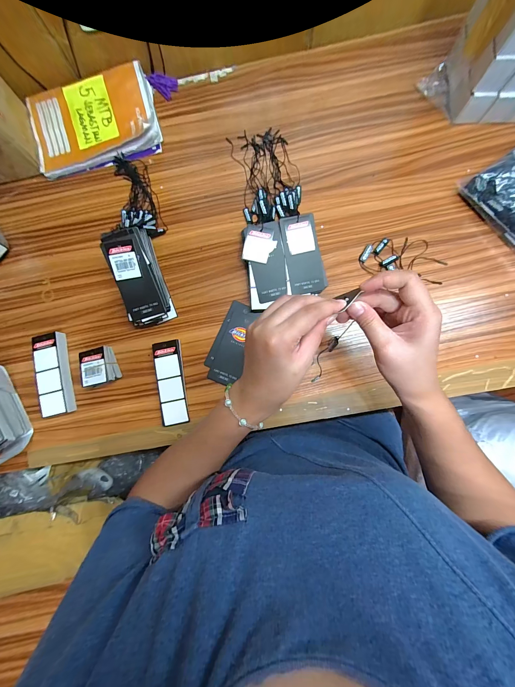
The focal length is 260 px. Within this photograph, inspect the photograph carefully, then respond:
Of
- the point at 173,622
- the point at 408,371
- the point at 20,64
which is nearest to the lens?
the point at 173,622

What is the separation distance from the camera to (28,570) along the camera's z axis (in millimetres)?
365

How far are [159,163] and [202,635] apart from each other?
0.567m

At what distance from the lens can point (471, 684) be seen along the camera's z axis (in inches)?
4.90

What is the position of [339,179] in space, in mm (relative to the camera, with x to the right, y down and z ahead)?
(132, -265, 423)

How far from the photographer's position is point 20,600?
37.0 cm

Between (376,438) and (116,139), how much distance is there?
2.211 feet

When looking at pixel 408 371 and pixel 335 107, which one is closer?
pixel 408 371

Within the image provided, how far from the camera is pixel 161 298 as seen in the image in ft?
1.231

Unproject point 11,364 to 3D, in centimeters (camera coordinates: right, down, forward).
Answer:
(-39.1, 3.3, 41.7)

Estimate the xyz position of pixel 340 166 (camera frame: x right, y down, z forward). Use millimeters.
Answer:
(134, -288, 426)

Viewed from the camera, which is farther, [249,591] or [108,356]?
[108,356]

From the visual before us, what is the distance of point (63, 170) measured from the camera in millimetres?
439

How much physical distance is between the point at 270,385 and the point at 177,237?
0.314 metres

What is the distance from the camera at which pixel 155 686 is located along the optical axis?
0.131 m

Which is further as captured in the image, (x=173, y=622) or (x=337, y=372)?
(x=337, y=372)

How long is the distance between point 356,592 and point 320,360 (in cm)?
25.8

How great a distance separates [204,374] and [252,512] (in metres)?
0.217

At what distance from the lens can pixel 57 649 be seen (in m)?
0.163

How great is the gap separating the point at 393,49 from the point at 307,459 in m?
0.664

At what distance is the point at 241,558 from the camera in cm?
18.2

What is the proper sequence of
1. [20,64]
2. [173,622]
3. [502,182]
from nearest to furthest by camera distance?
[173,622] < [502,182] < [20,64]

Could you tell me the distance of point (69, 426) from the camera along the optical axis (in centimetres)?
38.5
